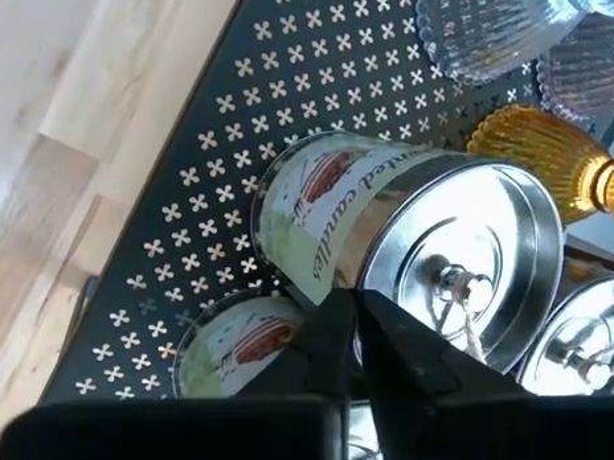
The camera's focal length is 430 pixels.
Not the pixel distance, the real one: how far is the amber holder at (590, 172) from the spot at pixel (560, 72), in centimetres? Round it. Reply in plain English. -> Straight line: 7 cm.
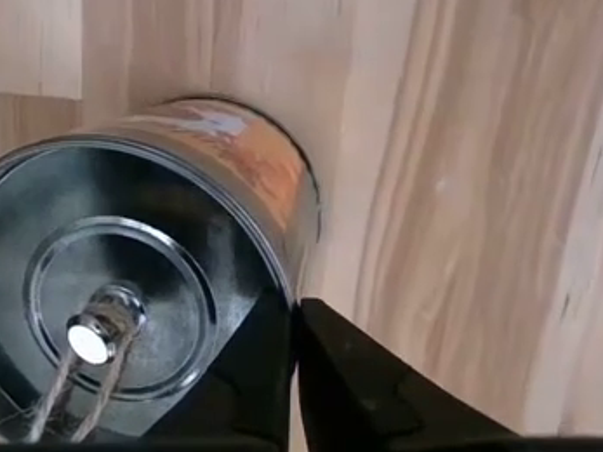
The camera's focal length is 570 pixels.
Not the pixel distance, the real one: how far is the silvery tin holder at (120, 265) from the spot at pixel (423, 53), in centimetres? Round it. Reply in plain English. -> Straight line: 12 cm.
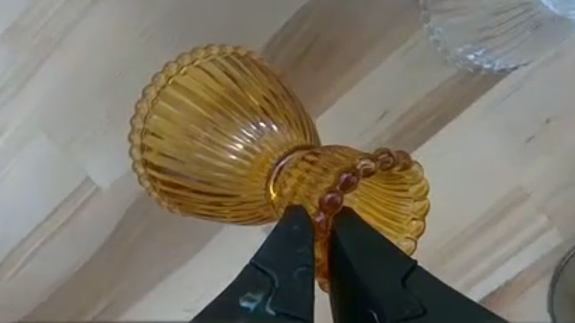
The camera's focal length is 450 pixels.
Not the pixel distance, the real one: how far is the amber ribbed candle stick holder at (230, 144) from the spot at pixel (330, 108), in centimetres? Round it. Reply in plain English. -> Straight line: 10 cm.
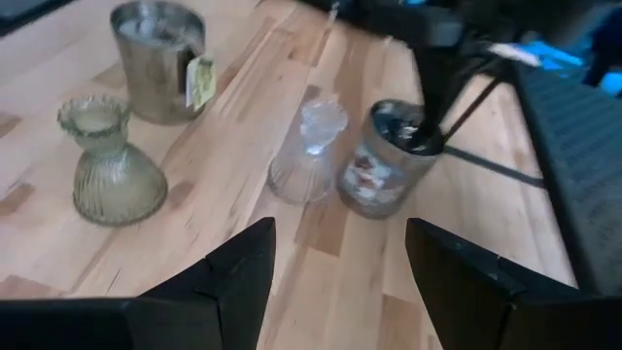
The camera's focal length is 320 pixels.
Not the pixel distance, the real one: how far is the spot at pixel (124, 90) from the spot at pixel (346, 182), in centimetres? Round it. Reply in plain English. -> Straight line: 26 cm.
